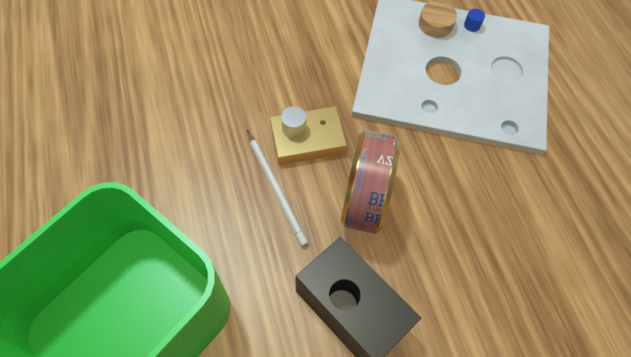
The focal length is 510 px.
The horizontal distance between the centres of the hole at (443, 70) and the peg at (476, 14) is 7.5cm.
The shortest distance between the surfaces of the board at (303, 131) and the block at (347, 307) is 9.9cm.
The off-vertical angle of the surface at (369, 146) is 78°.
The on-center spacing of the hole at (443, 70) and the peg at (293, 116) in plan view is 17.4cm.
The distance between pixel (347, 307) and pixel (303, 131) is 16.9cm.
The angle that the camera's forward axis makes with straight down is 27°.
